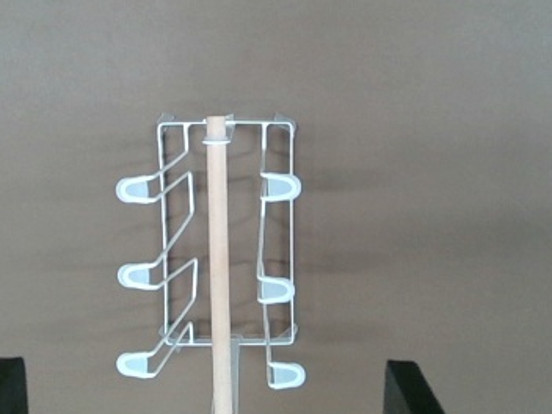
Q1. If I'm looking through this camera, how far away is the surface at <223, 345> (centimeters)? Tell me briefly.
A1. Looking through the camera, the surface at <223, 345> is about 45.6 cm away.

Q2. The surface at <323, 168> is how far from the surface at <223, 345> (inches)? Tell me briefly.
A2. The distance of the surface at <223, 345> from the surface at <323, 168> is about 9.0 in.

